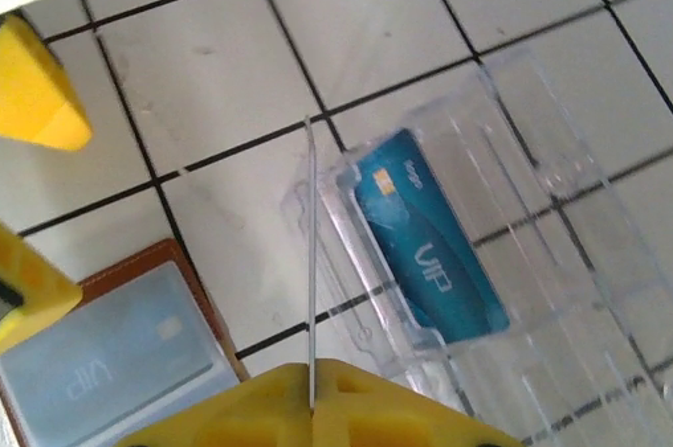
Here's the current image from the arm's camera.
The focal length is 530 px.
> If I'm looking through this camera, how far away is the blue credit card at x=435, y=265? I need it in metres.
It's 0.220m away.
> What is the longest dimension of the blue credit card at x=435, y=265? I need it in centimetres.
Around 8.8cm long.
